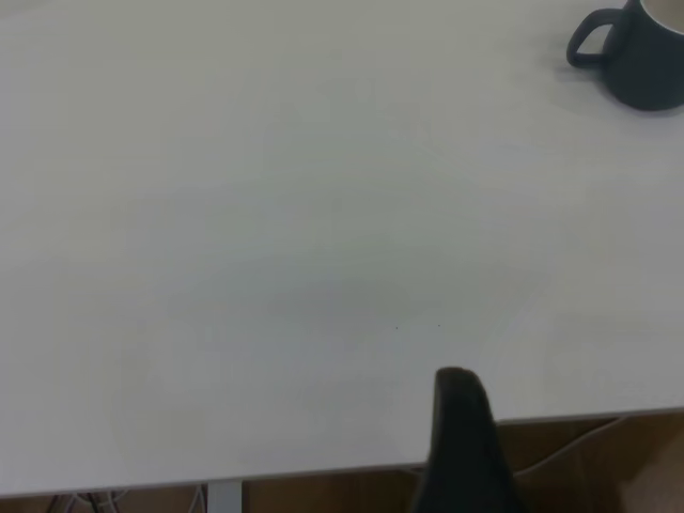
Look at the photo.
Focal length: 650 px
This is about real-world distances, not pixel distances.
The straight-line distance between point (455, 284) and point (140, 138) is 29.7 cm.
Point (82, 233) appears at a camera distance of 52.9 cm.
Along the camera's viewing axis, point (50, 266) is 51.7 cm out.
Point (455, 284) has a depth from the camera of 50.8 cm.
Of point (2, 176) and point (667, 482), the shallower in depth is point (2, 176).
The range from the camera to point (140, 138) is 56.8 cm.
